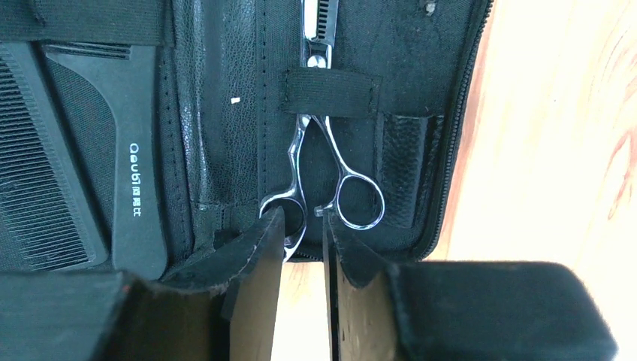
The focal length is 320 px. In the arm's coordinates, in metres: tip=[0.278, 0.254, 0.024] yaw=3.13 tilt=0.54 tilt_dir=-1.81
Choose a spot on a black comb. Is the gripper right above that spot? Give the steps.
Black comb: at (52, 240)
Where the gripper would land: (302, 217)
Offset right in the picture ≈ -0.100 m
Offset up in the picture ≈ 0.004 m
Picture right, in the arm's axes = (cos(yaw), sin(yaw)) = (cos(3.13), sin(3.13)) = (-1.000, 0.012)
Picture up, in the arm's axes = (-sin(yaw), cos(yaw)) = (-0.012, -1.000)
Move = offset right · picture right + offset up · picture up = -0.100 · (-1.000, 0.012) + 0.004 · (-0.012, -1.000) = (0.100, -0.005) m
Target = tip + move = (0.278, 0.254) + (0.100, -0.005) = (0.378, 0.249) m
Length of the move = √(0.100² + (-0.005)²) = 0.100 m
Lined up (within 0.02 m)? 0.100 ≥ 0.02, so no
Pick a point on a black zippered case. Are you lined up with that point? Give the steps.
Black zippered case: at (228, 88)
Where the gripper would land: (302, 217)
Offset right in the picture ≈ -0.029 m
Offset up in the picture ≈ 0.058 m
Picture right, in the arm's axes = (cos(yaw), sin(yaw)) = (cos(3.13), sin(3.13)) = (-1.000, 0.012)
Picture up, in the arm's axes = (-sin(yaw), cos(yaw)) = (-0.012, -1.000)
Move = offset right · picture right + offset up · picture up = -0.029 · (-1.000, 0.012) + 0.058 · (-0.012, -1.000) = (0.028, -0.058) m
Target = tip + move = (0.278, 0.254) + (0.028, -0.058) = (0.306, 0.196) m
Length of the move = √(0.028² + (-0.058)²) = 0.064 m
Lined up (within 0.02 m)? 0.064 ≥ 0.02, so no
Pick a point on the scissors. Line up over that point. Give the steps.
Scissors: at (319, 14)
Where the gripper would land: (302, 217)
Offset right in the picture ≈ 0.008 m
Offset up in the picture ≈ 0.084 m
Picture right, in the arm's axes = (cos(yaw), sin(yaw)) = (cos(3.13), sin(3.13)) = (-1.000, 0.012)
Picture up, in the arm's axes = (-sin(yaw), cos(yaw)) = (-0.012, -1.000)
Move = offset right · picture right + offset up · picture up = 0.008 · (-1.000, 0.012) + 0.084 · (-0.012, -1.000) = (-0.009, -0.084) m
Target = tip + move = (0.278, 0.254) + (-0.009, -0.084) = (0.269, 0.170) m
Length of the move = √((-0.009)² + (-0.084)²) = 0.084 m
Lined up before the move (within 0.02 m)? 0.084 ≥ 0.02, so no
